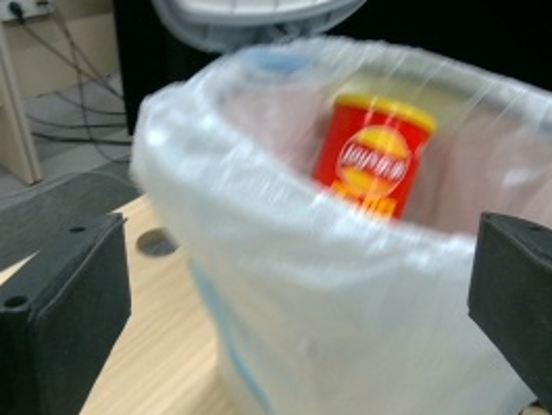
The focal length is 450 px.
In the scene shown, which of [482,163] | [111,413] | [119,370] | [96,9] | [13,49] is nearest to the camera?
[482,163]

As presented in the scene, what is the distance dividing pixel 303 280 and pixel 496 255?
8.7 cm

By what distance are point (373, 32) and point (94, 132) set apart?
1.500 m

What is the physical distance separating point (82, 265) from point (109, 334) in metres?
0.018

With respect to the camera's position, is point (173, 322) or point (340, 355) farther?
point (173, 322)

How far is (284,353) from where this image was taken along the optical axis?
19.6 centimetres

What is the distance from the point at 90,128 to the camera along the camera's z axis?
2009 mm

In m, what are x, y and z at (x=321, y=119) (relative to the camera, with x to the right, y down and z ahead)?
(0.032, -0.062, 0.324)

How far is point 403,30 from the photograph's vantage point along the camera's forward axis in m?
0.833

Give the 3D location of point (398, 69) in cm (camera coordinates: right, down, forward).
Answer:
(8.8, -9.8, 32.5)

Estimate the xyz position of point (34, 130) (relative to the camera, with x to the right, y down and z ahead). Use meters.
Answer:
(-1.078, -0.343, 1.978)

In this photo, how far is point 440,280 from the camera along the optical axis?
0.516ft

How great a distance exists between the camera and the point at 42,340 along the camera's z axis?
6.4 centimetres

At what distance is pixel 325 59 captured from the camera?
31.2 centimetres

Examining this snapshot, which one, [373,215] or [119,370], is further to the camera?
[119,370]

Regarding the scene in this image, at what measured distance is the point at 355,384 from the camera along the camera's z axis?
187mm

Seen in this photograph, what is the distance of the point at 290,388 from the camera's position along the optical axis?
0.686ft

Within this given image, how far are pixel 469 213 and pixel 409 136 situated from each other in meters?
0.077

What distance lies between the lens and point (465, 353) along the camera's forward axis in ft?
0.575

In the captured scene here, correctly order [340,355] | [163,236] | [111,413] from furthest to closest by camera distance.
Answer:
1. [163,236]
2. [111,413]
3. [340,355]

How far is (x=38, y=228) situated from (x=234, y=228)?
1525 millimetres

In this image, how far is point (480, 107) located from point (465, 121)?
13mm
